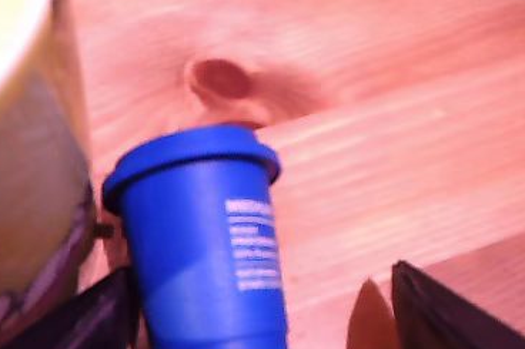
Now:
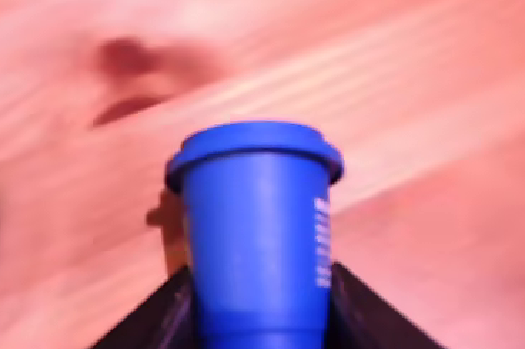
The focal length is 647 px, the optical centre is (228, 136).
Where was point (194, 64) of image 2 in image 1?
[292, 93]
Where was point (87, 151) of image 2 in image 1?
hidden
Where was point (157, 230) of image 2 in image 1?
hidden
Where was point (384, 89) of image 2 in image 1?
[486, 137]
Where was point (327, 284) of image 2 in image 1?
on the gripper
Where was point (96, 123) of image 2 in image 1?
hidden
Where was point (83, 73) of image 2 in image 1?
[180, 92]
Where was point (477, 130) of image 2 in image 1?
out of view
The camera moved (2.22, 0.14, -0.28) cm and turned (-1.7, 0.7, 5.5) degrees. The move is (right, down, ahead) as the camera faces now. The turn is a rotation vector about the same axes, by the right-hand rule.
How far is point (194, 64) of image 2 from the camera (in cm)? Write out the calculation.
In image 1: (292, 93)
Lens distortion: small
Corrected for the turn = (292, 93) rotated by (1.7, -0.7, -5.5) degrees = (279, 68)
Parallax in x = 279 − 194 = 85 px
Pixels from centre = 279 − 228 = 51 px
Depth = (focal length × move right − pixels from centre × move ahead) ÷ parallax = (647 × 2.22 − 51 × (-0.28)) ÷ 85 = (1436.34 − (-14.28)) ÷ 85 = 1450.62 ÷ 85 = 17.1 cm
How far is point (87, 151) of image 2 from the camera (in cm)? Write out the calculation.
In image 1: hidden, so can't triangulate
Depth by eye ≈ 15.7 cm
